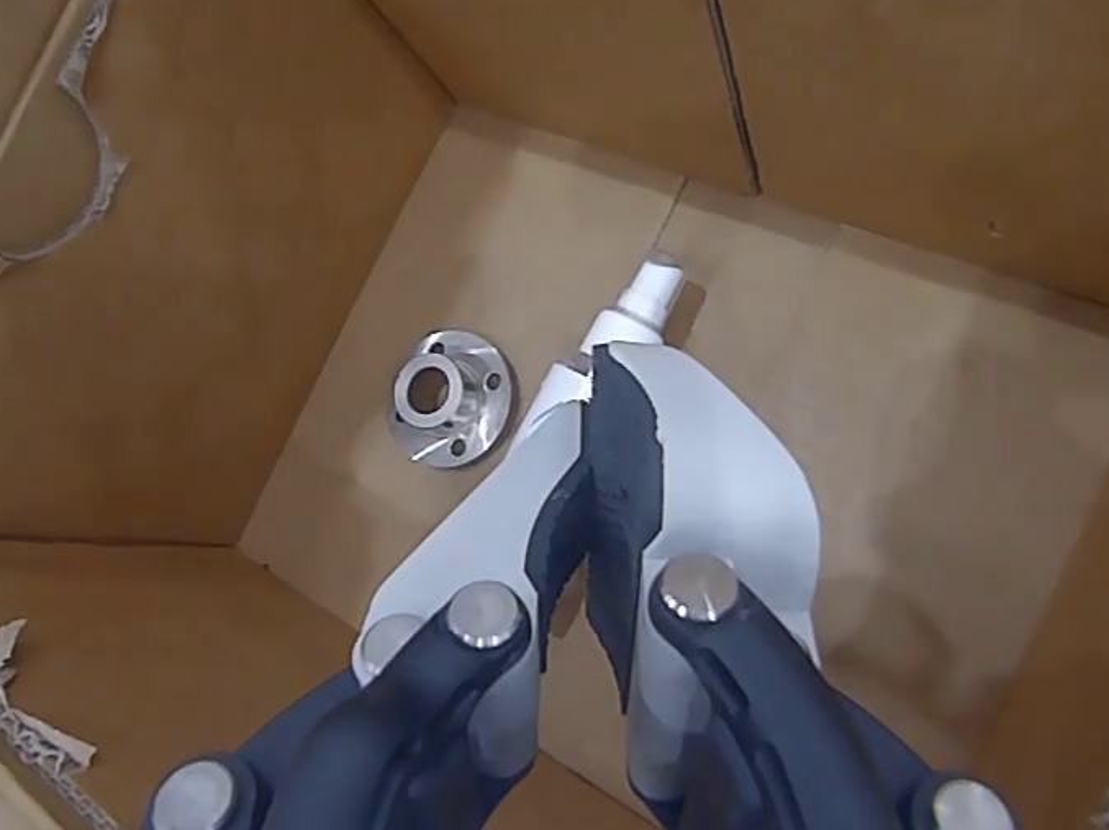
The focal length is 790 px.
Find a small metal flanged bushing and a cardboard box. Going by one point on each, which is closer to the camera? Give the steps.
Small metal flanged bushing: pixel (452, 398), depth: about 29.2 cm
Cardboard box: pixel (1093, 85), depth: about 15.7 cm
Depths: 15.7 < 29.2
Closer: cardboard box
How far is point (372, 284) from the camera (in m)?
0.340
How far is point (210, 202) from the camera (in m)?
0.257
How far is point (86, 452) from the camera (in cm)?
25.4
